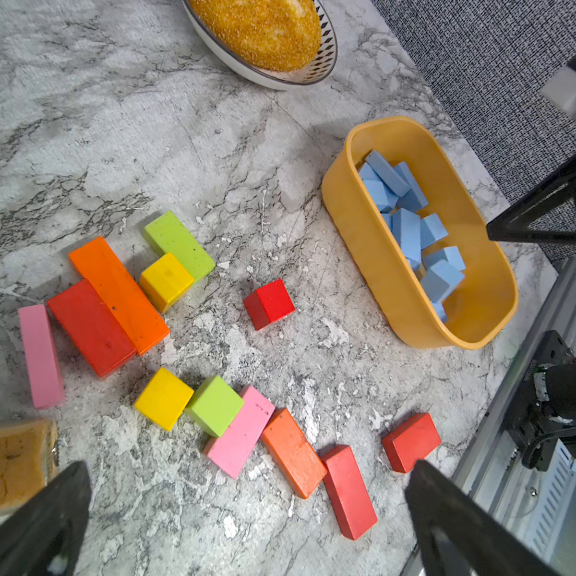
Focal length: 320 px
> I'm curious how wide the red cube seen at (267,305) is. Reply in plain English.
Somewhere near 3.8 cm.
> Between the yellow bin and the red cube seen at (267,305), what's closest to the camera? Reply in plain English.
The red cube is closest.
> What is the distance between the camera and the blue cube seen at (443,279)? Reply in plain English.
Estimated at 35.8 cm.
